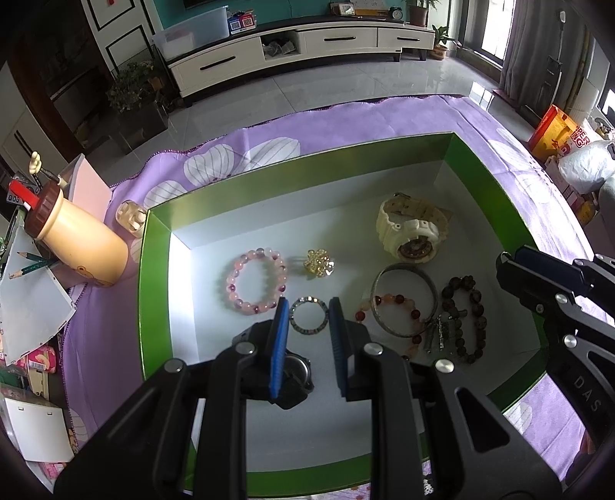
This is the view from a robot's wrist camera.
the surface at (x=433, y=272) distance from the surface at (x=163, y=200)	32.2 cm
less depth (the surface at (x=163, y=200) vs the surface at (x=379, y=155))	The surface at (x=379, y=155)
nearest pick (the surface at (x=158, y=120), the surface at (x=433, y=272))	The surface at (x=433, y=272)
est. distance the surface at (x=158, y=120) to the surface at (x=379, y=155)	153.4 cm
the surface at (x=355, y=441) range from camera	12.9 cm
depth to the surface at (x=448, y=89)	119.1 cm
